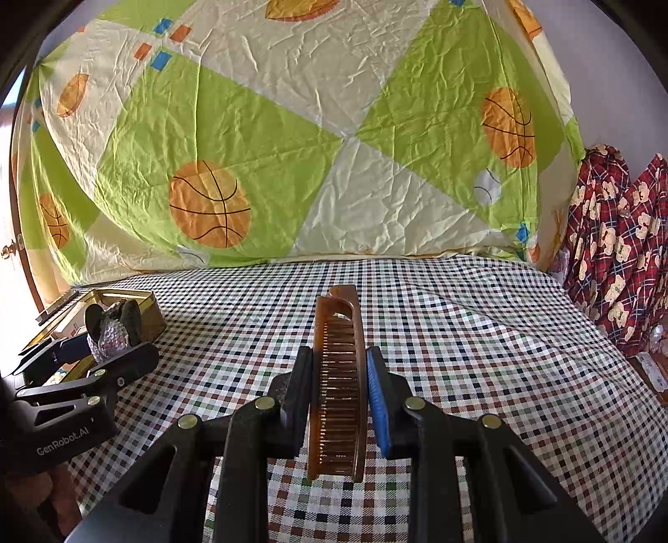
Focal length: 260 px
- depth from camera for pixel (x=294, y=190)
- 14.8 inches
- depth from camera for pixel (x=297, y=347)
- 10.1 inches
- depth from camera for pixel (x=528, y=371)
- 7.5 inches
- depth from camera for pixel (x=121, y=341)
- 4.6 inches
- depth from camera for pixel (x=464, y=138)
- 13.4 inches
- depth from camera for pixel (x=462, y=95)
- 11.9 inches
- Estimate how far from the lens pixel (x=125, y=378) is.
- 3.9 inches
